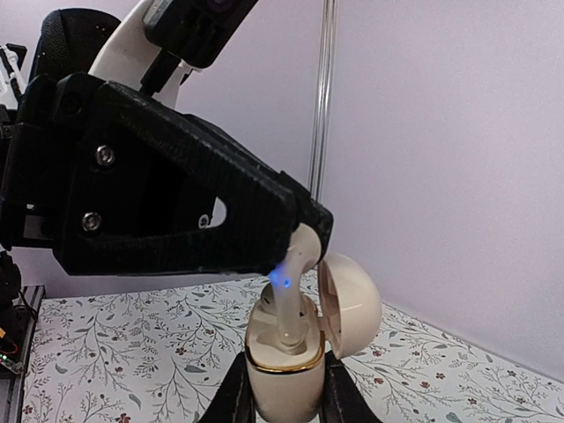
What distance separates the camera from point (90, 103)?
0.080 meters

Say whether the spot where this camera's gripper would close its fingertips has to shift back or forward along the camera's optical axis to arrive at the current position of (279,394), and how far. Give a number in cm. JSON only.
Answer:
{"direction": "back", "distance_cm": 2.8}

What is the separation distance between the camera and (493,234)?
0.473m

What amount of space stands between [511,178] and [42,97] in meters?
0.623

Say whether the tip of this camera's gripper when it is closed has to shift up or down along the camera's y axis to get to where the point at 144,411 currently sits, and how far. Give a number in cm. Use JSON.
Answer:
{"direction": "down", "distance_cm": 19.1}

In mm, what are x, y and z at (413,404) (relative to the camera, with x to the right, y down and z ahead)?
(179, 267, 325)

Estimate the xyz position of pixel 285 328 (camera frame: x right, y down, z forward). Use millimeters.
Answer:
(1, 29, 70)

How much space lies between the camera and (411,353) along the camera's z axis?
45.2 centimetres

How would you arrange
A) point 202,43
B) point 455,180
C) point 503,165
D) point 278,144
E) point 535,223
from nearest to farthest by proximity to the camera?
point 202,43, point 535,223, point 503,165, point 455,180, point 278,144

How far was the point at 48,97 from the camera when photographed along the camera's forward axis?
0.243ft

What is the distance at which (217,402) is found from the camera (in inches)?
2.52

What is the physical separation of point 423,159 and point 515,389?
1.616 feet

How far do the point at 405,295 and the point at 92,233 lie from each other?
2.231 feet

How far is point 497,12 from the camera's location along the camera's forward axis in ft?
1.349

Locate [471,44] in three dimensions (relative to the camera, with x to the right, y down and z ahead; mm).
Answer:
(394, -346, 478)

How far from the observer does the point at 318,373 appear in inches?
2.69

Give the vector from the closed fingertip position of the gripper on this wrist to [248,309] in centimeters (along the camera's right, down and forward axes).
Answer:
(-7.2, 15.0, 49.0)

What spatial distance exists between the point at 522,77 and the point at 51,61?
0.663 m

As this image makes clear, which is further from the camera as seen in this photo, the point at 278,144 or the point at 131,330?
the point at 278,144

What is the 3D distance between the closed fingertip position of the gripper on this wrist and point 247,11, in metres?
0.144

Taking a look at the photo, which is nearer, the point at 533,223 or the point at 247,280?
the point at 533,223

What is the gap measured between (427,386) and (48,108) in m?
0.508

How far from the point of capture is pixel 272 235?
0.200 feet

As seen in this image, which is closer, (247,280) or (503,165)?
(503,165)

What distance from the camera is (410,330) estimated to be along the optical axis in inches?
20.88

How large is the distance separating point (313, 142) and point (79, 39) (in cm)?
77.7

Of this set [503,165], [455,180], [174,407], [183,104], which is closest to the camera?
[174,407]
